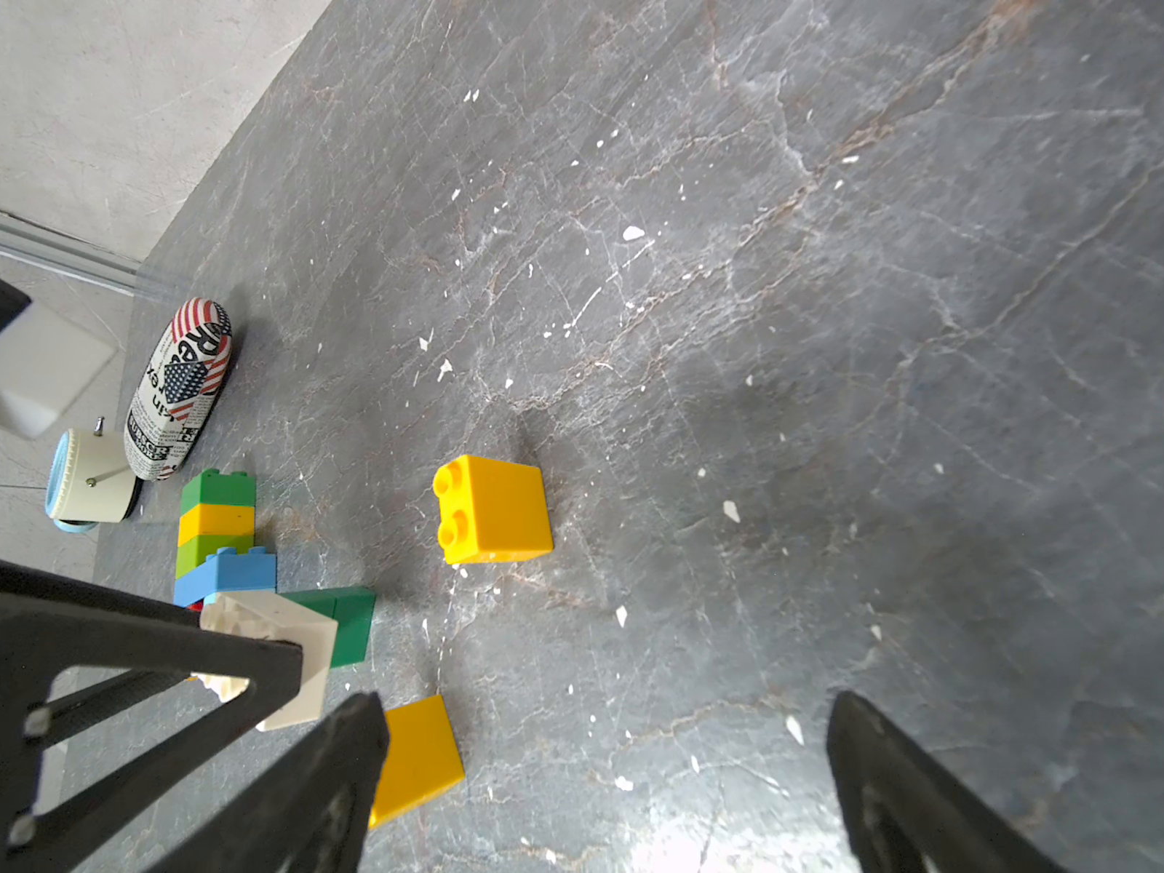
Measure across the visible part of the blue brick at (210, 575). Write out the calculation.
Physical span ~ 6.1 cm
Edge pixels: (175, 582), (275, 564)
Span in pixels = sqrt((275 - 175)**2 + (582 - 564)**2) = 102 px
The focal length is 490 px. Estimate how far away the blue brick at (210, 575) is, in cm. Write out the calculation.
Distance = focal length * physical span / span in pixels = 490 * 6.1 / 102 = 29.3 cm
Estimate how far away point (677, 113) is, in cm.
18.6
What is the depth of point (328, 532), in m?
0.276
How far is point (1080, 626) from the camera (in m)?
0.105
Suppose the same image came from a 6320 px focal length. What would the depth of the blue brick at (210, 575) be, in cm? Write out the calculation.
Distance = focal length * physical span / span in pixels = 6320 * 6.1 / 102 = 378.0 cm
